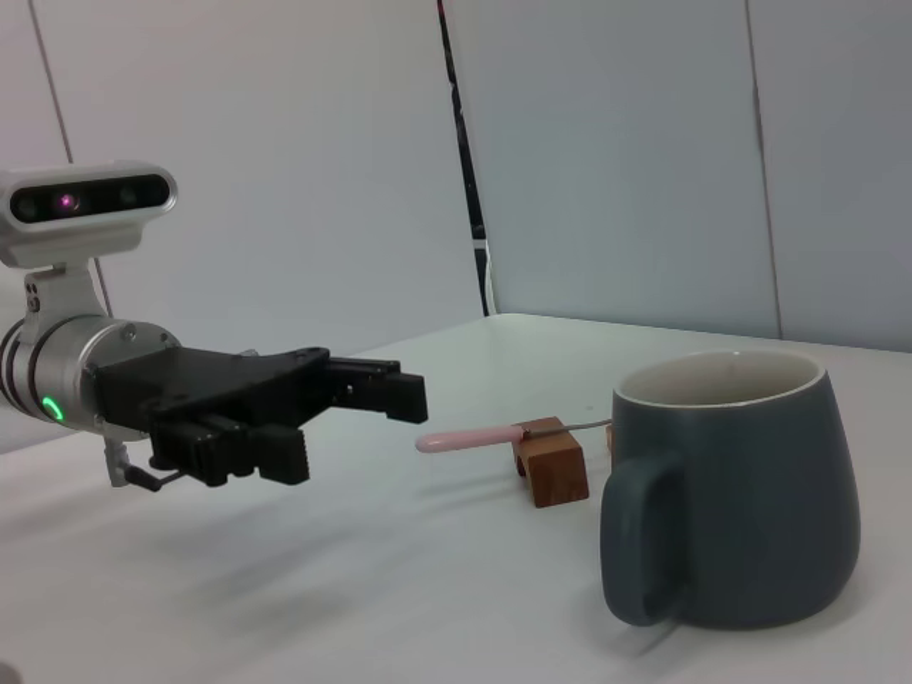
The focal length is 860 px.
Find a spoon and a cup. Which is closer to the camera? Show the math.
Spoon: at (492, 432), depth ≈ 47.7 cm
Cup: at (734, 489), depth ≈ 30.2 cm
Comparison: 30.2 < 47.7
Answer: cup
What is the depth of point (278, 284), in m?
0.903
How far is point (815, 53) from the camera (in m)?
0.627
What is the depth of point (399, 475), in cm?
54.8
